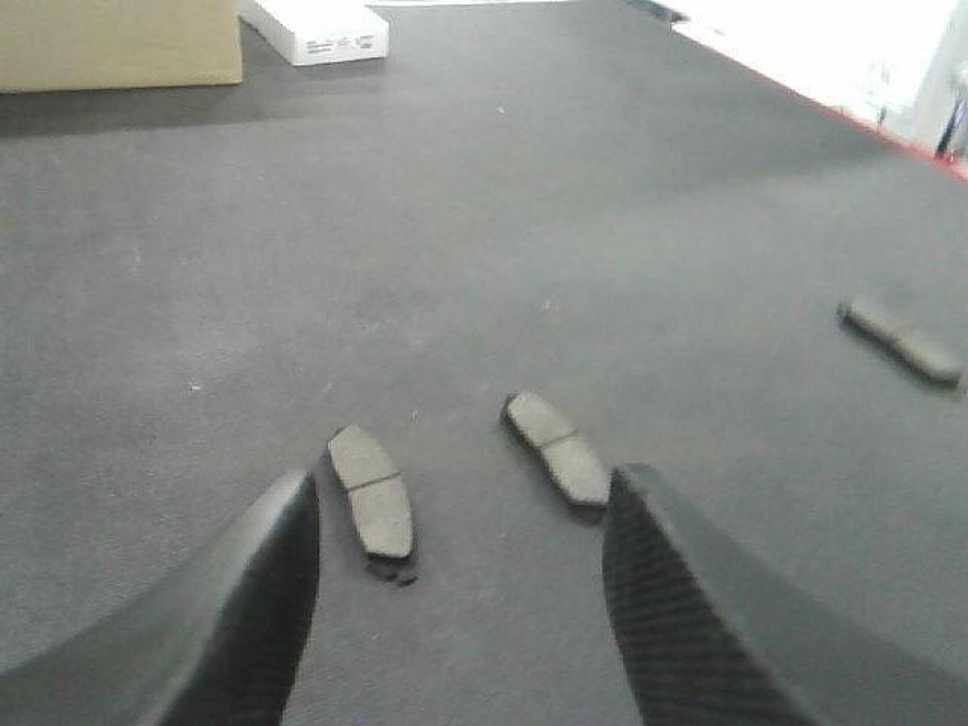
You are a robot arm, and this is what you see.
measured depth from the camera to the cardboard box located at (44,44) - 82 cm
